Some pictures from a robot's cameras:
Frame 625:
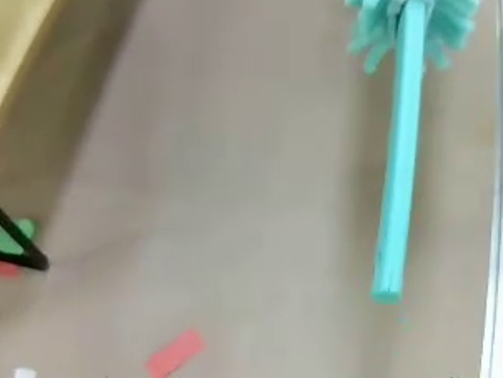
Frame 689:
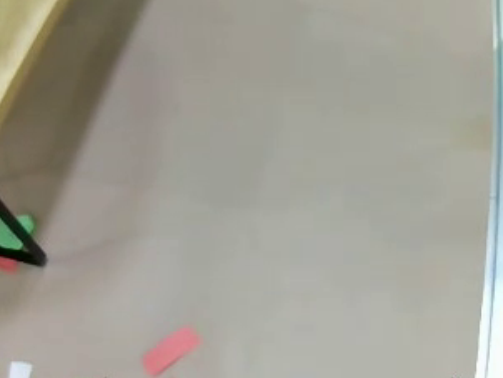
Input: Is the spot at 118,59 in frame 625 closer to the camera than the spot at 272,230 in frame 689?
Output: No
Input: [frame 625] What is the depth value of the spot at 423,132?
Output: 57.3 cm
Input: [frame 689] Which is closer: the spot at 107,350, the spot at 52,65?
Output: The spot at 107,350
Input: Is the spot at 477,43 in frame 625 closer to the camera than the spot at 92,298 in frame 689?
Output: No
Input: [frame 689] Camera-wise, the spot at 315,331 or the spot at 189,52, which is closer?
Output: The spot at 315,331
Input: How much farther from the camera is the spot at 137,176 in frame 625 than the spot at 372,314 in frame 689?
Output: 7.5 cm
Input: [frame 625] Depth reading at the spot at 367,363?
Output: 47.4 cm
